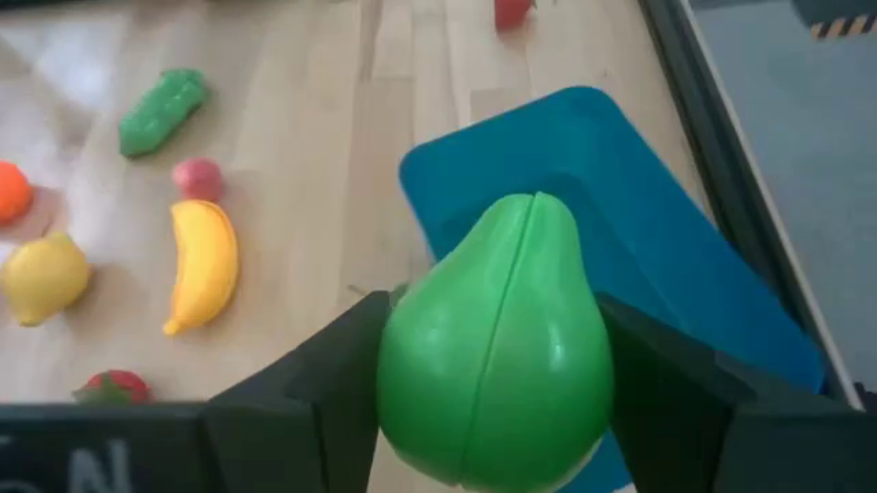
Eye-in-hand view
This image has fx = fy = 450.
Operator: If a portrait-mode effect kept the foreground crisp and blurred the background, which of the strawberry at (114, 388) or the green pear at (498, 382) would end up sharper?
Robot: The green pear.
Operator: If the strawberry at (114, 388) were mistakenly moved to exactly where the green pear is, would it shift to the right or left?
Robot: Right.
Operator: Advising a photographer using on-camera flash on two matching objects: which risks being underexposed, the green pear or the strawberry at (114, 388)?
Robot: The strawberry.
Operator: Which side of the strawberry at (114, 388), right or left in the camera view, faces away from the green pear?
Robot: Left.
